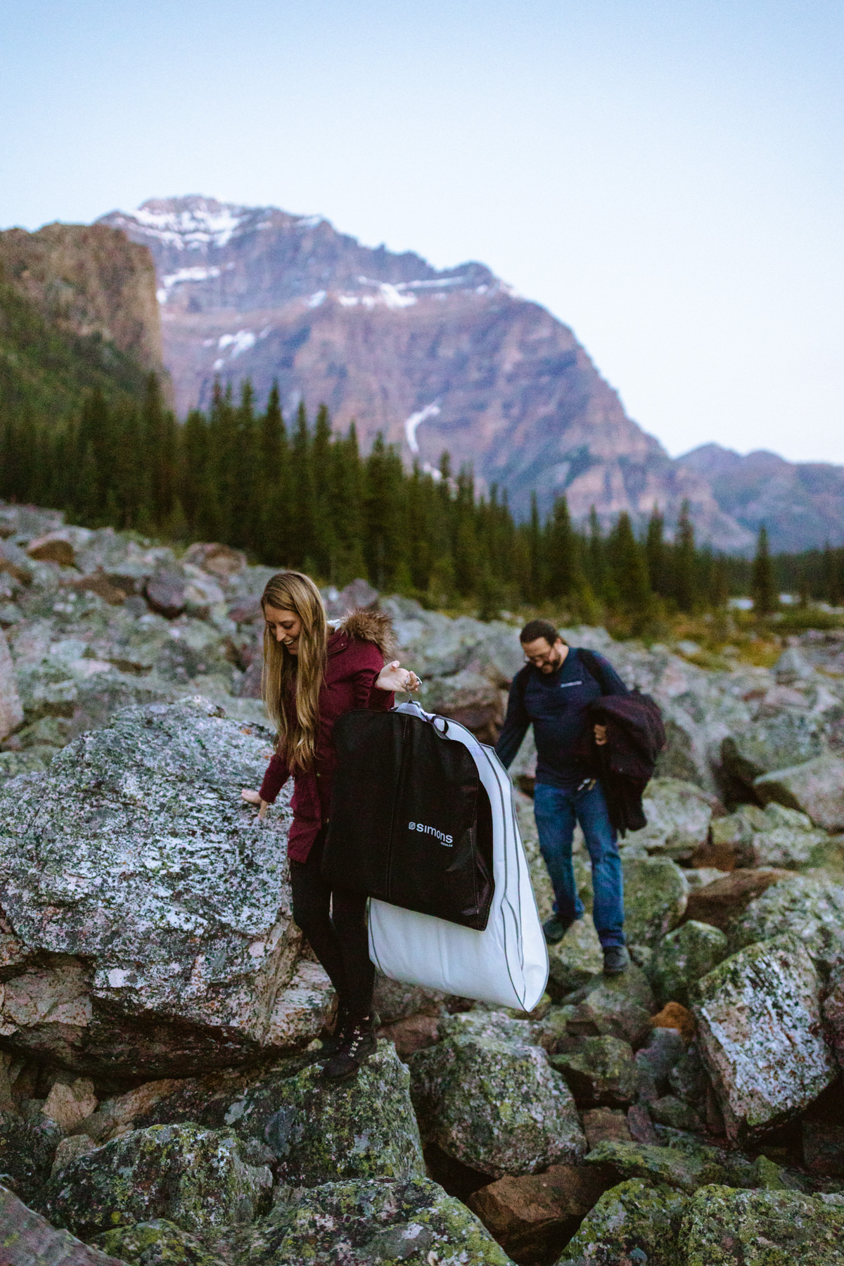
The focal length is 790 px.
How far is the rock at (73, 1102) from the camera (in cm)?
371.9
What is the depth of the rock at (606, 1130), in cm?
410.4
